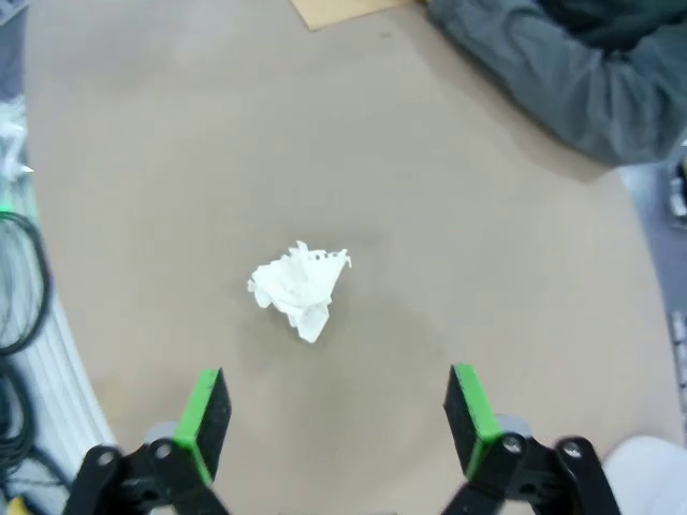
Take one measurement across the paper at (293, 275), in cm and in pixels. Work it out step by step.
Real span ≈ 5.5 cm
Edge pixels: (271, 262), (330, 298)
Span in the image = √((330 - 271)² + (298 - 262)²) = 69 px
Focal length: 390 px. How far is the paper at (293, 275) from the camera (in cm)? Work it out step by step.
Depth = focal length · real span / span in the image = 390 · 5.5 / 69 = 31.1 cm
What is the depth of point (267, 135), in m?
0.333
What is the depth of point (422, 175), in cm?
33.7
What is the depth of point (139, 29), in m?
0.337
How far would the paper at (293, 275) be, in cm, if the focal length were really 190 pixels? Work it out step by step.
Depth = focal length · real span / span in the image = 190 · 5.5 / 69 = 15.1 cm
